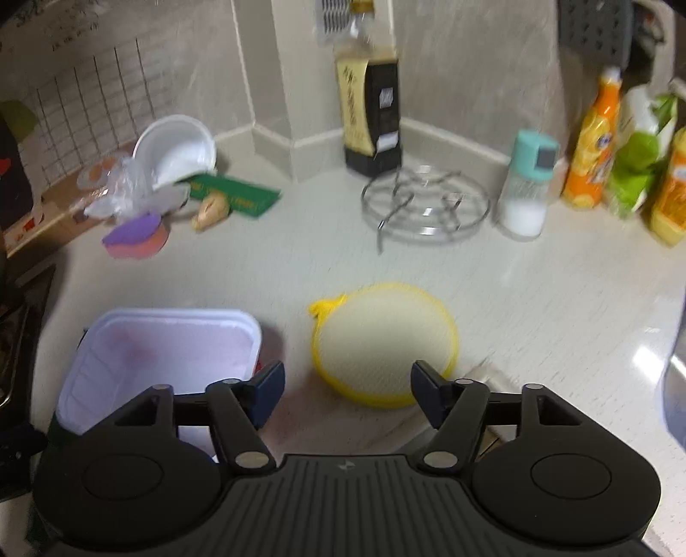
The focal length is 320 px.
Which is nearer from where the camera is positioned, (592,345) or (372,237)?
(592,345)

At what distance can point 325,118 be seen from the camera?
16.82 inches

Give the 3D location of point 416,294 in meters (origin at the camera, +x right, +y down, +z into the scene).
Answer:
(0.056, 0.001, 0.259)

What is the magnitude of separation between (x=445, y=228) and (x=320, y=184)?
0.201 metres

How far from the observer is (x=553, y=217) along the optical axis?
1.159 feet

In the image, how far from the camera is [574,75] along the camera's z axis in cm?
24.6

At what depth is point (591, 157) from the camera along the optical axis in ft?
1.006

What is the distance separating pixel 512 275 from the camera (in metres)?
0.286

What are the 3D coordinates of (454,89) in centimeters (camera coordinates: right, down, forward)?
(14.7, -28.1, 35.8)

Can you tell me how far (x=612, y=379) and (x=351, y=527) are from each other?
272 millimetres

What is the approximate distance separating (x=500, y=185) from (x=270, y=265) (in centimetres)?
30.2

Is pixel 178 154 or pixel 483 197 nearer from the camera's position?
pixel 483 197

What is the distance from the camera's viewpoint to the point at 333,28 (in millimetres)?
336

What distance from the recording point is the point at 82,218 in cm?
43.7

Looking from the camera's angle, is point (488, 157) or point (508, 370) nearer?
point (508, 370)

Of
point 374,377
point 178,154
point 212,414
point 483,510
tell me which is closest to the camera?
point 483,510

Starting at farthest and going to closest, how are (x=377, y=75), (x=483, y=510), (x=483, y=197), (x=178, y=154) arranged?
(x=178, y=154) → (x=483, y=197) → (x=377, y=75) → (x=483, y=510)

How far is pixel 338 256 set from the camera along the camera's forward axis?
32.5cm

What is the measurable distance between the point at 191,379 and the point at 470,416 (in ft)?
0.755

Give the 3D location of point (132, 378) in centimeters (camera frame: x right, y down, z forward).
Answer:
(-19.5, 7.8, 23.3)

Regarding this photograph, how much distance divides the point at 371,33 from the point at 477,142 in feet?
0.722

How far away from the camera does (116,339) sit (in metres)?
0.226

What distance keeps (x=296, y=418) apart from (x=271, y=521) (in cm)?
17.7
